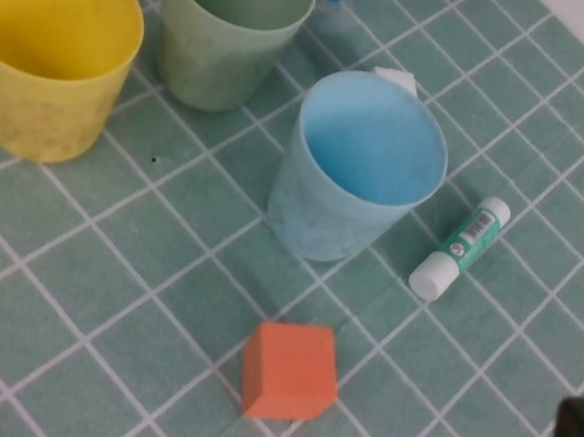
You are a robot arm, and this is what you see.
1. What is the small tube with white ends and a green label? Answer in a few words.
A glue stick
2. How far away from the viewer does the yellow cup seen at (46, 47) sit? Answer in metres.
The camera is 0.397 meters from the yellow cup seen at (46, 47).
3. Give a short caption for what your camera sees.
Colorful items on a tiled surface
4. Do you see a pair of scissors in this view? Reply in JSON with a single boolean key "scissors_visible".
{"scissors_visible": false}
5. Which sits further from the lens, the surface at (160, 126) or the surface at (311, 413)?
the surface at (160, 126)
